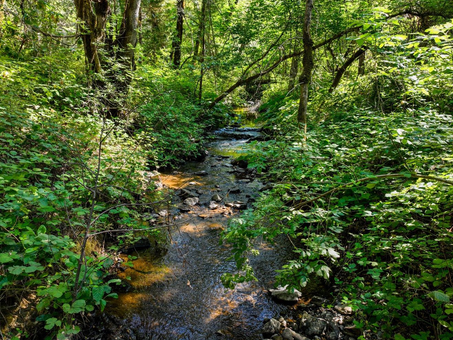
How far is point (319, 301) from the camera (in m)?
3.420
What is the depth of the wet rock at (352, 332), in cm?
286.3
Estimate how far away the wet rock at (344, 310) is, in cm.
316.4
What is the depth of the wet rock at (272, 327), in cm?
308.0
